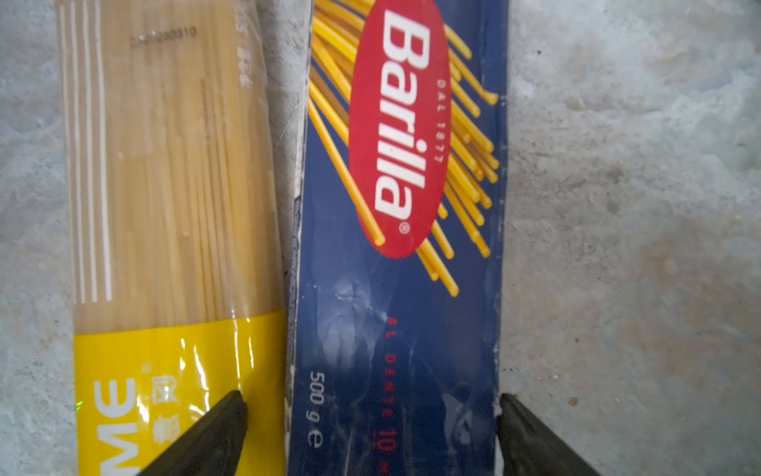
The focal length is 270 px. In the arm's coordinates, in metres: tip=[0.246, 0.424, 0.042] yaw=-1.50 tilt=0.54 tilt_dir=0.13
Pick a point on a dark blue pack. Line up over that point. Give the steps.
Dark blue pack: at (397, 273)
Where the gripper would land: (370, 404)
Offset right in the picture ≈ 0.009 m
Offset up in the picture ≈ 0.043 m
Picture right, in the arm's axes = (cos(yaw), sin(yaw)) = (cos(-1.50), sin(-1.50)) = (0.071, -0.997)
Picture up, in the arm's axes = (-sin(yaw), cos(yaw)) = (0.997, 0.071)
Move = offset right × picture right + offset up × picture up = 0.009 × (0.071, -0.997) + 0.043 × (0.997, 0.071) = (0.044, -0.006) m
New position = tip + move = (0.246, 0.424) + (0.044, -0.006) = (0.290, 0.418) m
Distance to move = √(0.044² + (-0.006)²) = 0.044 m
Already lined up (within 0.02 m)? 0.044 ≥ 0.02, so no
